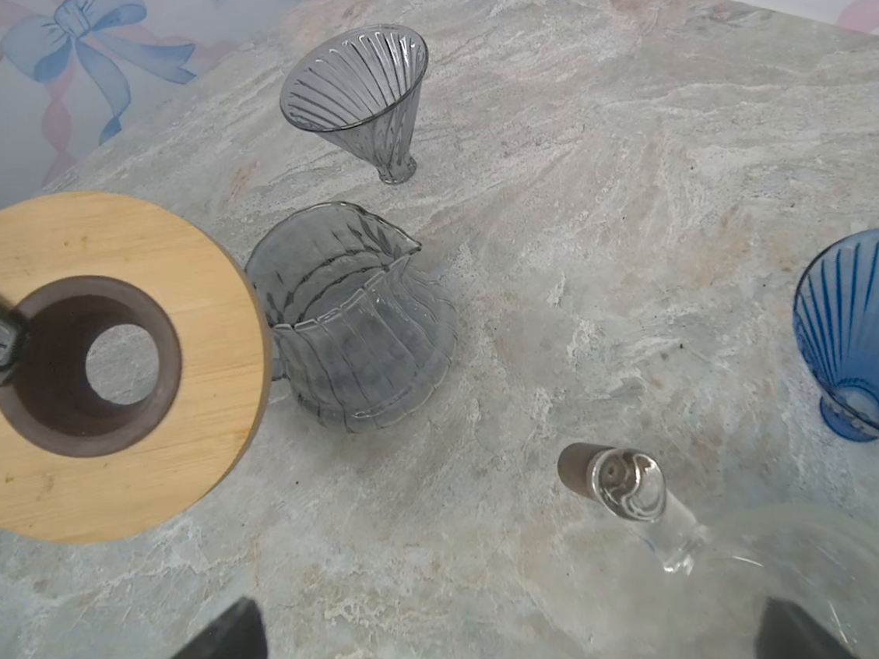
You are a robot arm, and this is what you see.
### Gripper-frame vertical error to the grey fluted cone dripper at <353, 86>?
up: 6.2 cm

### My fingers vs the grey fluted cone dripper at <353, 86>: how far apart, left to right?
left: 11.9 cm

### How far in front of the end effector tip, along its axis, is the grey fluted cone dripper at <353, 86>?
38.3 cm

